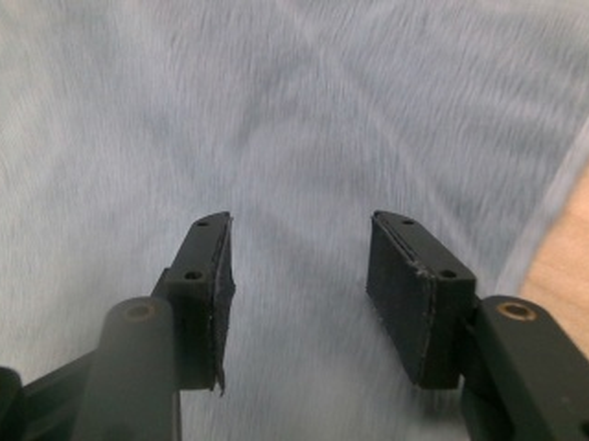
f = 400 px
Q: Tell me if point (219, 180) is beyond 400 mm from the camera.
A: No
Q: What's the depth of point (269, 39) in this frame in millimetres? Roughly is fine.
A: 189 mm
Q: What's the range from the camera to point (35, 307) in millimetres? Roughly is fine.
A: 145 mm
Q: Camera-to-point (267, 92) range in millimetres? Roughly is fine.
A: 178 mm
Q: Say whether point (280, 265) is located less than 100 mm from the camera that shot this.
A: No
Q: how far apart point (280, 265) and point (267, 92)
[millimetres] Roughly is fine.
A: 81 mm
